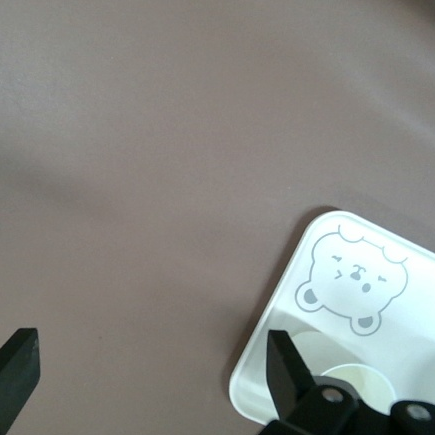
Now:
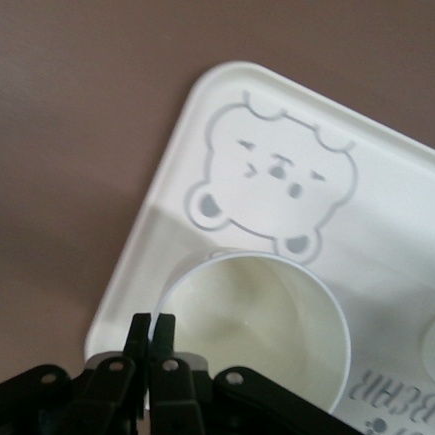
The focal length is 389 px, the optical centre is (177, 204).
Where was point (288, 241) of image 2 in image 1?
[359, 320]
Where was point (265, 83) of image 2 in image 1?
[352, 220]
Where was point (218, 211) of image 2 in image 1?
[316, 300]
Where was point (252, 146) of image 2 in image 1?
[340, 259]
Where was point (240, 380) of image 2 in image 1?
on the gripper
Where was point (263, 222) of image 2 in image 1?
[344, 307]
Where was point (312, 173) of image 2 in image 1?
[378, 276]
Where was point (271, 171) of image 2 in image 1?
[351, 275]
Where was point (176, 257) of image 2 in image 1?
[287, 328]
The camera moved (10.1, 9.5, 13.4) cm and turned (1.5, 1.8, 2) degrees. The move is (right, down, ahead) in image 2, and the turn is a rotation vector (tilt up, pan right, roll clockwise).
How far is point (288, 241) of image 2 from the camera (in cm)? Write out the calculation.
Match in image 1: (359, 320)
Lens distortion: small
Without the rotation = (359, 320) rotated by (-1.5, -1.8, -2) degrees = (350, 323)
Parallax in y = 323 - 241 = 82 px
Pixels from centre = 323 - 204 = 119 px
Depth = (focal length * move down - pixels from centre * move ahead) / parallax = (389 * 9.5 - 119 * 13.4) / 82 = (3695.5 - 1594.6) / 82 = 2100.9 / 82 = 25.6 cm
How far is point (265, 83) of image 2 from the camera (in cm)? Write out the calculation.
Match in image 1: (352, 220)
Lens distortion: small
Without the rotation = (352, 220) rotated by (-1.5, -1.8, -2) degrees = (338, 224)
Parallax in y = 224 - 83 = 141 px
Pixels from centre = 224 - 204 = 20 px
Depth = (focal length * move down - pixels from centre * move ahead) / parallax = (389 * 9.5 - 20 * 13.4) / 141 = (3695.5 - 268) / 141 = 3427.5 / 141 = 24.3 cm
